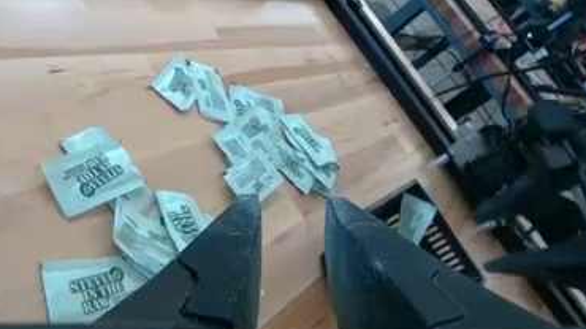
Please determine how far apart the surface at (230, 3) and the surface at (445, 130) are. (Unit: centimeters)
Close to 39 cm.
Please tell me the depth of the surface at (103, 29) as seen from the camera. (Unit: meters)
0.39 m.
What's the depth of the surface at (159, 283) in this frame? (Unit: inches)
It's roughly 3 in from the lens.
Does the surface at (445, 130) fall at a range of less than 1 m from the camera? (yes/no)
Yes.
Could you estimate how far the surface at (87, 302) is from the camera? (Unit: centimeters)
26 cm from the camera.
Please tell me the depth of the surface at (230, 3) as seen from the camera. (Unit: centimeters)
Somewhere near 56 cm.
